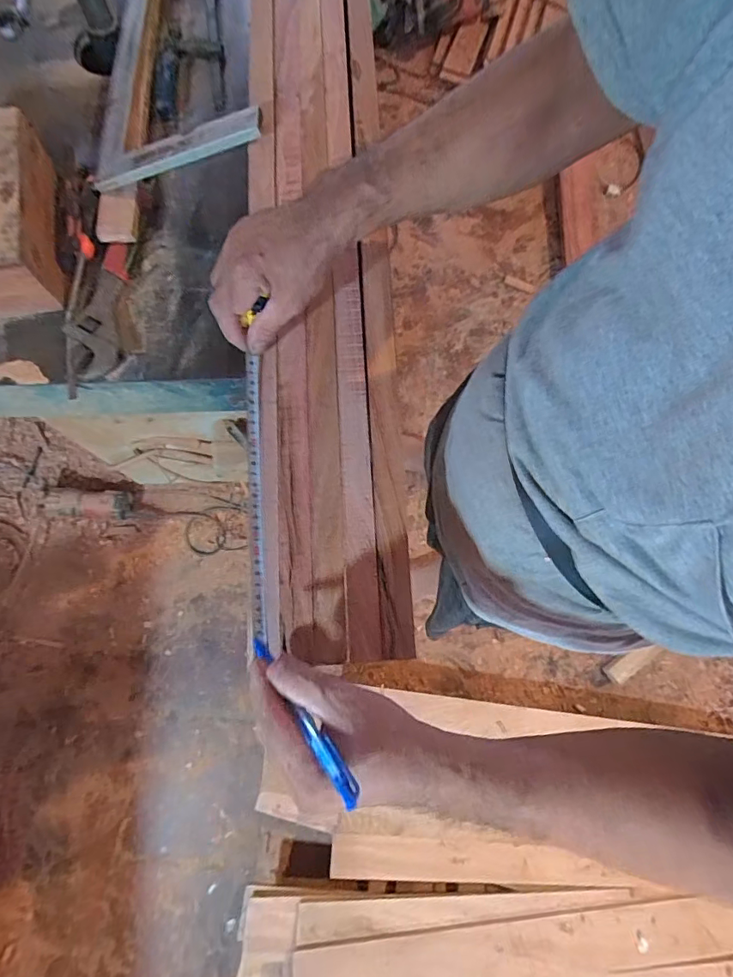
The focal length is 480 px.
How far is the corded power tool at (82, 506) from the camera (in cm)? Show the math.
Edge pixels: (41, 501), (133, 505)
True size across the view ≈ 23.5 cm
Apparent size = √((133 − 41)² + (505 − 501)²) = 92 px
Distance = focal length × true size ÷ apparent size = 480 × 23.5 ÷ 92 = 122.6 cm
